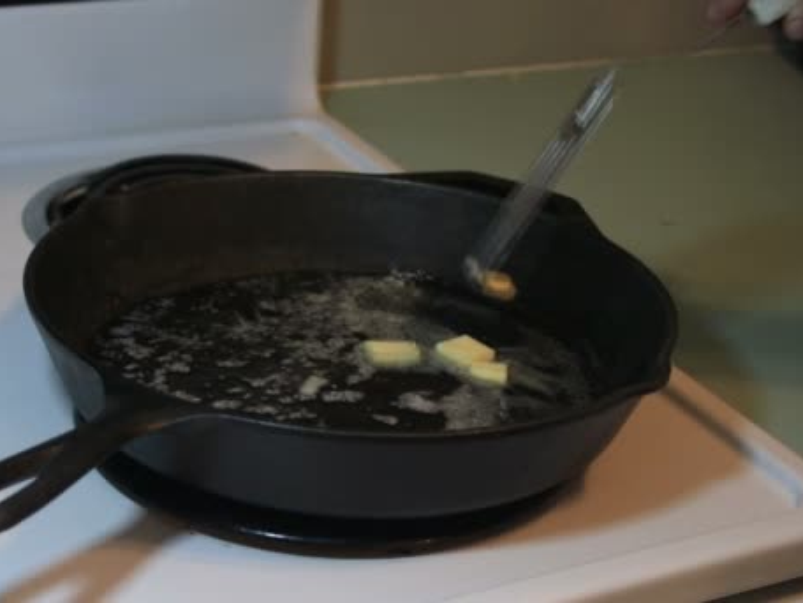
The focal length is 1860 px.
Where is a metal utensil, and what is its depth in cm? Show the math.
Position in the image: (536, 189)
Edge pixels: (474, 284), (615, 67)
Span in the image = sqrt((615 - 474)**2 + (284 - 67)**2) = 259 px
Real span ~ 13.9 cm
Depth = focal length * real span / span in the image = 1860 * 13.9 / 259 = 99.8 cm
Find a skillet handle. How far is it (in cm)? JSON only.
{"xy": [44, 469], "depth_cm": 71.7}
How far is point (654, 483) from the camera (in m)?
0.863
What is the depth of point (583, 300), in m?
0.968
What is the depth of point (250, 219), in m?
1.006
